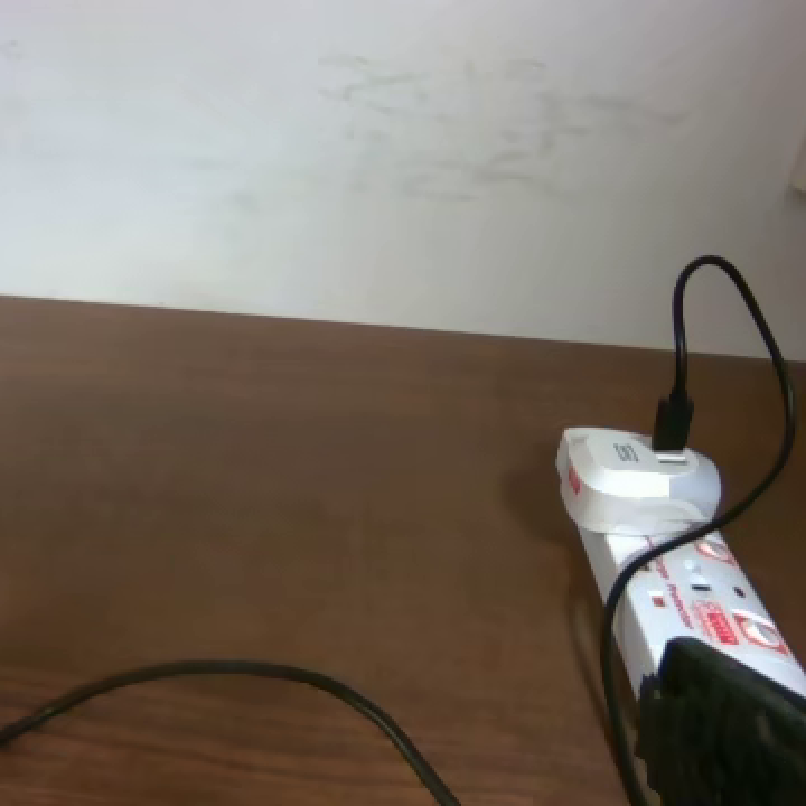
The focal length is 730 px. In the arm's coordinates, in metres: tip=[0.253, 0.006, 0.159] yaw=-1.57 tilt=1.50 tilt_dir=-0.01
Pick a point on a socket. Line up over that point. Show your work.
Socket: at (699, 594)
Spot straight below the gripper: below the picture
Error right in the picture ≈ 0.178 m
Error up in the picture ≈ 0.173 m
Picture right, in the arm's axes = (cos(yaw), sin(yaw)) = (cos(-1.57), sin(-1.57)) = (0.001, -1.000)
Picture up, in the arm's axes = (-sin(yaw), cos(yaw)) = (1.000, 0.001)
Move = error right × picture right + error up × picture up = 0.178 × (0.001, -1.000) + 0.173 × (1.000, 0.001) = (0.173, -0.178) m
Goal = tip + move = (0.253, 0.006) + (0.173, -0.178) = (0.426, -0.172) m
Length of the move = √(0.173² + (-0.178)²) = 0.248 m
Lined up to begin with (within 0.02 m)? 0.248 ≥ 0.02, so no
